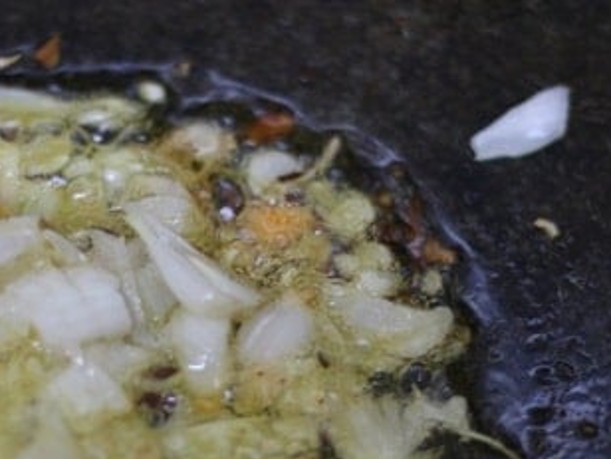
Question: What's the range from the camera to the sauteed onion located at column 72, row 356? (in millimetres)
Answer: Somewhere near 326 mm.

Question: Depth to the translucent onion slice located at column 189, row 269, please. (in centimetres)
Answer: 33.3 cm or so.

